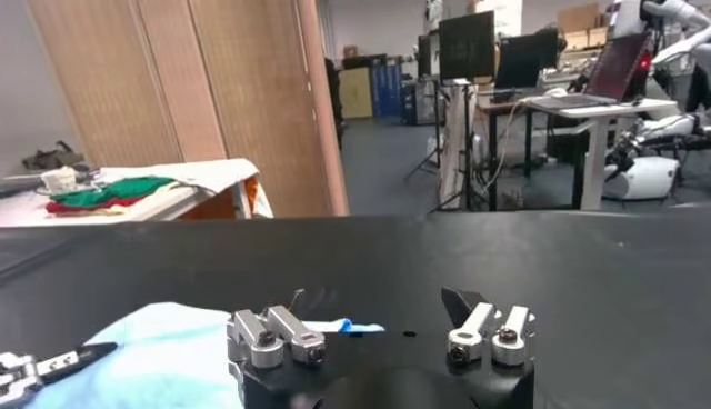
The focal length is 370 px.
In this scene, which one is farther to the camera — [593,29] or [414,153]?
[593,29]

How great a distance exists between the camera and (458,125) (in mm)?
2386

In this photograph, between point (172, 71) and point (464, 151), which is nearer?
point (172, 71)

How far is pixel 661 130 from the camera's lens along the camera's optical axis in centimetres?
157.1

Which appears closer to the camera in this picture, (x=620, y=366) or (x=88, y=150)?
(x=620, y=366)

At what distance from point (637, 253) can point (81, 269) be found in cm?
81.7

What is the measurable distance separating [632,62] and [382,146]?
3632 millimetres

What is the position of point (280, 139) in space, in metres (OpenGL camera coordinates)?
(-0.416, 0.382, -1.965)

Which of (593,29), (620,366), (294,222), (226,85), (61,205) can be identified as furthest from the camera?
(593,29)

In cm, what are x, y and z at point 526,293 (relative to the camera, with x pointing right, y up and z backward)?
(18.2, -9.0, -39.3)

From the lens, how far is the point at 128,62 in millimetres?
2002

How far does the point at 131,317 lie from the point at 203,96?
169.4cm

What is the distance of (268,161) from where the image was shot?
1984 mm

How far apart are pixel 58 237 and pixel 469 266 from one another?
0.844 metres

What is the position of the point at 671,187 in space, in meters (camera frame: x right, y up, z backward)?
(2.029, 0.150, -2.338)

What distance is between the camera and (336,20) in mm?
6306

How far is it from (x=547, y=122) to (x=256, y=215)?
327.6 cm

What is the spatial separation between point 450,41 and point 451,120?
2.152 feet

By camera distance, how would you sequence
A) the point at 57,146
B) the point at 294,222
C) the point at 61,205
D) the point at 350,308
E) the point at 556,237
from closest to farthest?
the point at 350,308
the point at 556,237
the point at 294,222
the point at 61,205
the point at 57,146

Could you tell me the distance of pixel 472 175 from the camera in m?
2.349

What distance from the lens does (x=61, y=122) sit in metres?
3.728

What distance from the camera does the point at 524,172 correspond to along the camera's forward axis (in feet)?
10.637

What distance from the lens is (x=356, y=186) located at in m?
3.522
